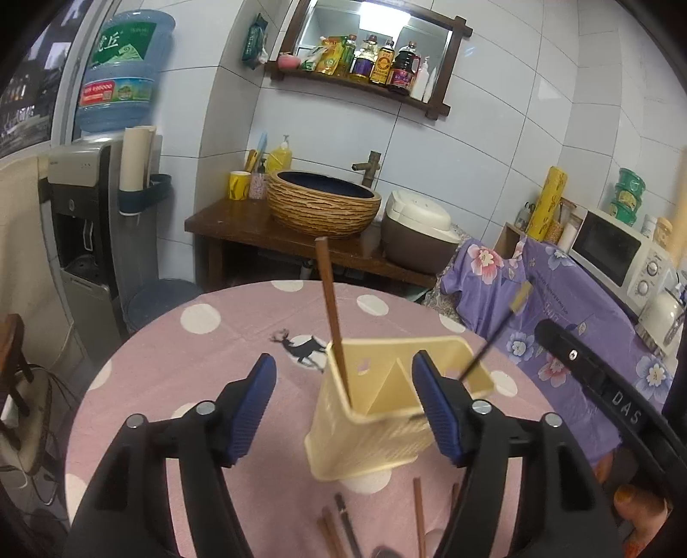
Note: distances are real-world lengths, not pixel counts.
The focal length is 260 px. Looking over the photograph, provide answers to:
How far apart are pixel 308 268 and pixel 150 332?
72.4 cm

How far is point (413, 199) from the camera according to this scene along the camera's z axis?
2.386ft

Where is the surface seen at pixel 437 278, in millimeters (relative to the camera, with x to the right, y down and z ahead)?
(290, -30, 784)

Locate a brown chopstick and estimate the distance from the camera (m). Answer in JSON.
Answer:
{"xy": [331, 309], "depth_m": 0.179}

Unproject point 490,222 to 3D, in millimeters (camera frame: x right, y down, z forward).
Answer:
(732, -329, 1142)

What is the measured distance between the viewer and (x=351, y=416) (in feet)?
0.48

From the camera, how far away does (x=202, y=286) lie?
90.1 cm

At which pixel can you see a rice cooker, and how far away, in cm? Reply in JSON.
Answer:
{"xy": [417, 231], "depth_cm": 67.1}

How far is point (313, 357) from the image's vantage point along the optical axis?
0.39m

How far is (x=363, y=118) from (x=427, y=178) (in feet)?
1.25

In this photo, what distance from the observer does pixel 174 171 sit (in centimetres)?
65.0

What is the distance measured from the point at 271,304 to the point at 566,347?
439 mm

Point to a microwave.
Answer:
[618, 253]

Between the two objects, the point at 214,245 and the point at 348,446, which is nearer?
the point at 348,446

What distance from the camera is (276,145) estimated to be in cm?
97.9

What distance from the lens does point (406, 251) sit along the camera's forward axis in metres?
0.72

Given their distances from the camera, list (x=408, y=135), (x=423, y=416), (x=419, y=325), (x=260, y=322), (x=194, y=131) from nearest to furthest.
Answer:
(x=423, y=416)
(x=260, y=322)
(x=419, y=325)
(x=194, y=131)
(x=408, y=135)

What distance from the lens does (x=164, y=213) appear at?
28.44 inches

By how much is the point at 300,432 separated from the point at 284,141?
1.03 metres

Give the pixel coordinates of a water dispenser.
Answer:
(86,214)

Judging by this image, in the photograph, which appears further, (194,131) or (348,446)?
(194,131)

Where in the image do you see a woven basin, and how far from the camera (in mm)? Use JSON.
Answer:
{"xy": [322, 206], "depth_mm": 698}

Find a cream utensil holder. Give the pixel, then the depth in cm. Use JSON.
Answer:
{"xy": [369, 442], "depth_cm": 17.6}
